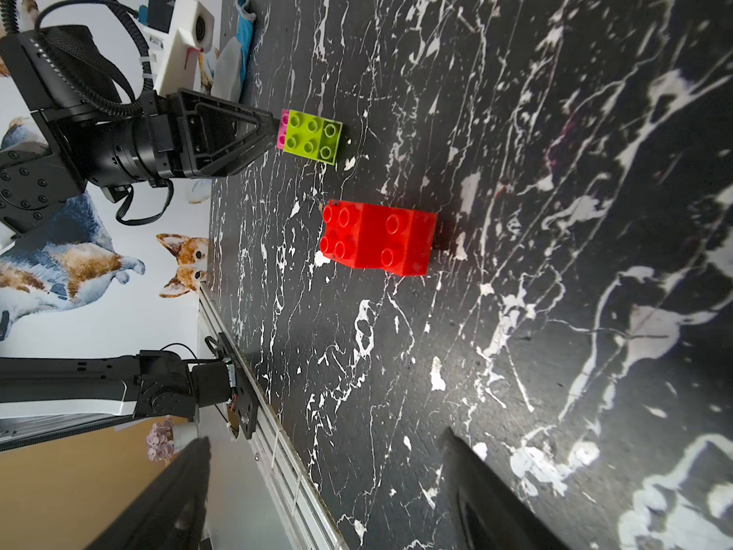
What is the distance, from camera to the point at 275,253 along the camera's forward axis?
374mm

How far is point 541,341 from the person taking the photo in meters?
0.15

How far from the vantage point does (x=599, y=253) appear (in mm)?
135

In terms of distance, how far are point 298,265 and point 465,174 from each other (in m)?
0.20

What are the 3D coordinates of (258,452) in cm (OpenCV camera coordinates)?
(-15.5, 23.4, 41.8)

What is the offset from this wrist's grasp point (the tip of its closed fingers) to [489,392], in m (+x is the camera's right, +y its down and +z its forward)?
(0.074, 0.005, 0.075)

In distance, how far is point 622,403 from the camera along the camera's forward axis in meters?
0.13

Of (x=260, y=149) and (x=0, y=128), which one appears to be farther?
(x=0, y=128)

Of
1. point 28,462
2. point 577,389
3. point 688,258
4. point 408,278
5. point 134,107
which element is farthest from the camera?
point 28,462

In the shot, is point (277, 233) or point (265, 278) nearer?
point (277, 233)

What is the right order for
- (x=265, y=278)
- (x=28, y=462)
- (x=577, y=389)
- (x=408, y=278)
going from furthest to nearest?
1. (x=28, y=462)
2. (x=265, y=278)
3. (x=408, y=278)
4. (x=577, y=389)

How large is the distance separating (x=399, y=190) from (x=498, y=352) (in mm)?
112

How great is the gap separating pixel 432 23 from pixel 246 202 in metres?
0.34

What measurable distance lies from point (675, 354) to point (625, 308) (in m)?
0.02

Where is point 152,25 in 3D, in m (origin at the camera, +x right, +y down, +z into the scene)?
(-0.182, -0.198, 0.243)

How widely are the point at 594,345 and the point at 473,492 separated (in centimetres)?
8.6

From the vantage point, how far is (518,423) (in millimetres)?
158

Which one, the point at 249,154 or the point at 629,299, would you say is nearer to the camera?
the point at 629,299

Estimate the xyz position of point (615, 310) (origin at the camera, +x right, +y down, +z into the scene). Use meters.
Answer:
(0.094, 0.013, 0.131)

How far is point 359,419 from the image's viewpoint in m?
0.25

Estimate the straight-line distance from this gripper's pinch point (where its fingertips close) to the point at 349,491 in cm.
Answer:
20.6

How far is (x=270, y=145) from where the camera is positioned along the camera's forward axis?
0.916 feet

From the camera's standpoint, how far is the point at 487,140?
0.554 feet

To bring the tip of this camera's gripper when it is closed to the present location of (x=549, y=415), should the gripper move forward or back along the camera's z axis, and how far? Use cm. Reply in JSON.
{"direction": "forward", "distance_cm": 5.4}

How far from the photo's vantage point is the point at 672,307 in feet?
0.40

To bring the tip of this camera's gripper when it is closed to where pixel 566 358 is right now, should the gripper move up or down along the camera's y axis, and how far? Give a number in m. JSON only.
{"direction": "up", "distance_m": 0.018}

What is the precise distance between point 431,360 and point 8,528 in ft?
3.40
